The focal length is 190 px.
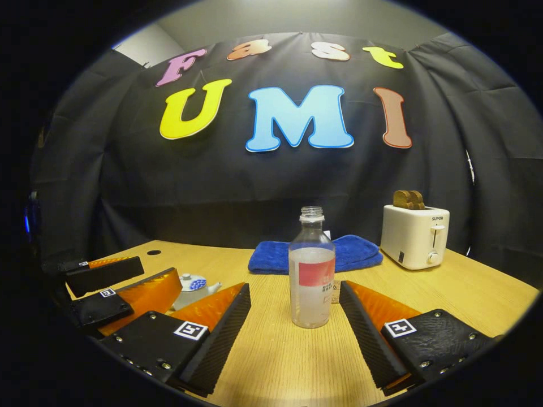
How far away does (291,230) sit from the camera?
56.1 cm

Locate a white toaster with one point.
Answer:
(414, 234)

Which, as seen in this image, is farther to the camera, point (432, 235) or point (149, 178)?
point (149, 178)

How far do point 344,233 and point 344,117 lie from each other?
455 mm

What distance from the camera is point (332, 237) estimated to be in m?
0.548

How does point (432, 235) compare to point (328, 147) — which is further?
point (328, 147)

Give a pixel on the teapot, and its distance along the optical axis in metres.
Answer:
(194,285), 0.215 metres

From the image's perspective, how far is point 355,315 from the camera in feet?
0.288

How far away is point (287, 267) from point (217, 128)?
0.555 m

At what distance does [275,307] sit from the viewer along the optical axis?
0.259 meters

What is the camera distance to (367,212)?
52.6 cm

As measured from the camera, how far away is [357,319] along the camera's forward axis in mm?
82

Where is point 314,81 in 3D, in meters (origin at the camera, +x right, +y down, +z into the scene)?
(0.145, -0.533, 0.519)

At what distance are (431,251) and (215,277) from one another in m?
0.508

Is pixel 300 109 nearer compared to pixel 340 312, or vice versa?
pixel 340 312

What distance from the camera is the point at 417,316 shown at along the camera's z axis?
5.2cm

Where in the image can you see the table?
(292, 362)

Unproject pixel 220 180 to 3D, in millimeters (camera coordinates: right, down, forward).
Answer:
(-170, -86, 577)

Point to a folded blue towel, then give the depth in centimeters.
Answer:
(354,253), 40.1 centimeters

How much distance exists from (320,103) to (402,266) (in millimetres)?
634

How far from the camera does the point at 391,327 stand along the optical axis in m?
0.053
